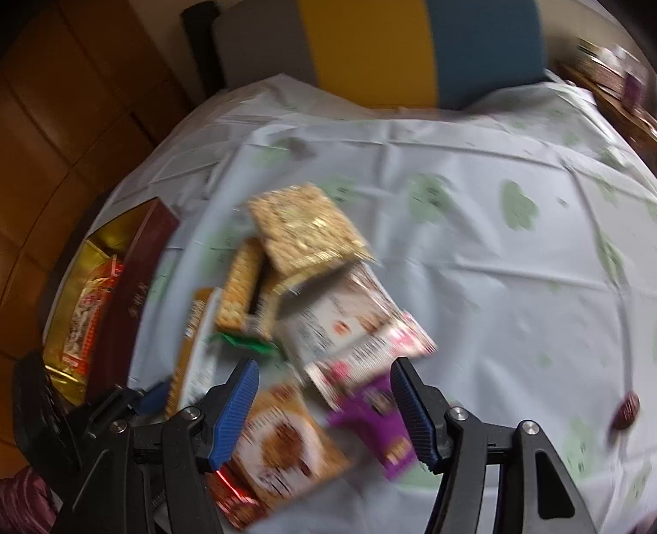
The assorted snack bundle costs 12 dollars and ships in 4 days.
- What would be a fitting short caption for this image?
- Gripper over a pile of packaged snacks
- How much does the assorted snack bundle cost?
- The assorted snack bundle costs 12 dollars.
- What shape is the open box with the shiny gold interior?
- Rectangular
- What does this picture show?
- A two-jawed black gripper with blue pads reaches toward a pile of packaged snacks on a pale sheet with green patterns, next to an open box with a gold interior.
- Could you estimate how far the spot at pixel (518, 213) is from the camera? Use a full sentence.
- The distance from the camera to the spot at pixel (518, 213) comes out to 20.5 cm.
